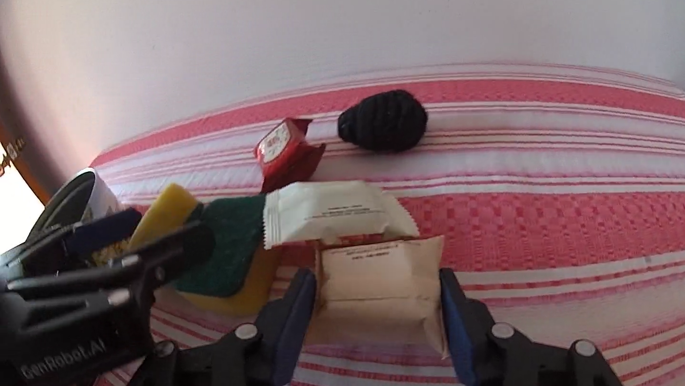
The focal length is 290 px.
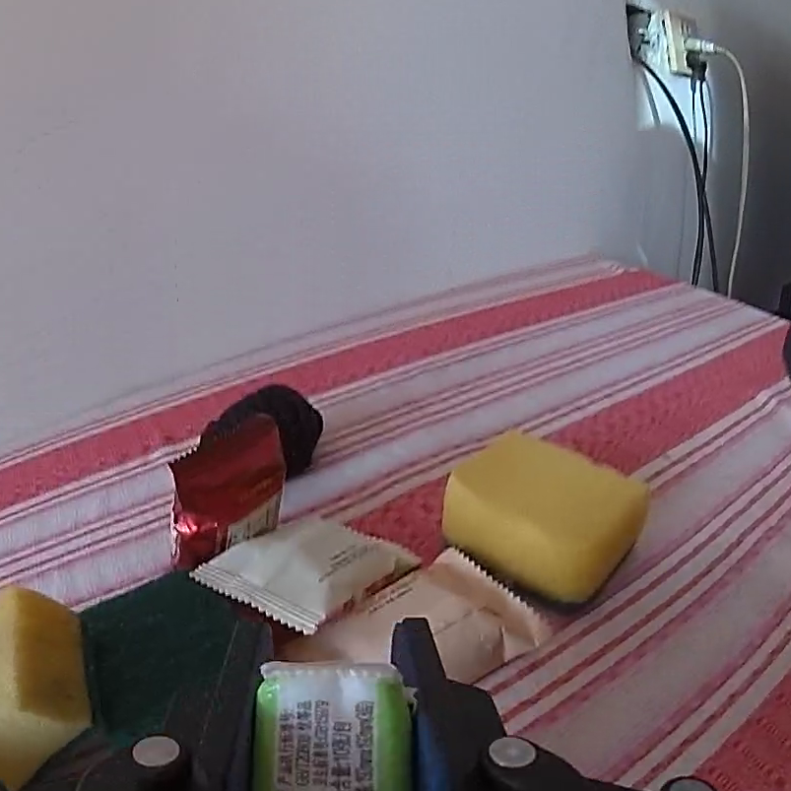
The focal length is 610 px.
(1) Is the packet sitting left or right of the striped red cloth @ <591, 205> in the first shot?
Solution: left
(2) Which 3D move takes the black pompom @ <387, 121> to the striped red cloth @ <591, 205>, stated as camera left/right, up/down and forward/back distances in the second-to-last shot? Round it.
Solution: 12 centimeters to the right / 6 centimeters down / 6 centimeters back
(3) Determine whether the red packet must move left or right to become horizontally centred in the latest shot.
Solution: right
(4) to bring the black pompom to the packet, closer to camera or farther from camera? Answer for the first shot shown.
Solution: closer
